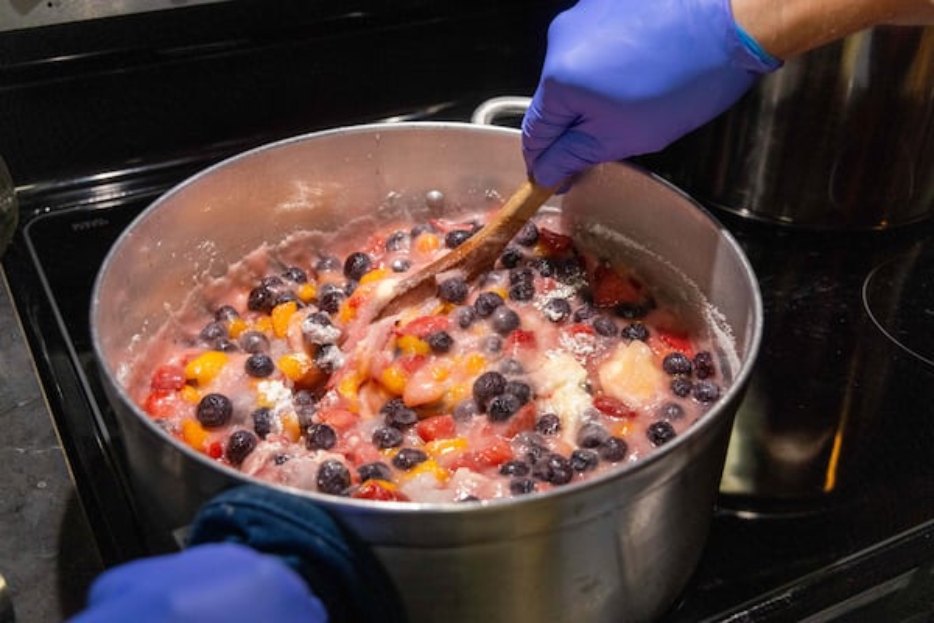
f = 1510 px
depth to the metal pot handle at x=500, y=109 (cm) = 93.9
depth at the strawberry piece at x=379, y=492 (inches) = 29.5
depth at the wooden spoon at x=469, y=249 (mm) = 900
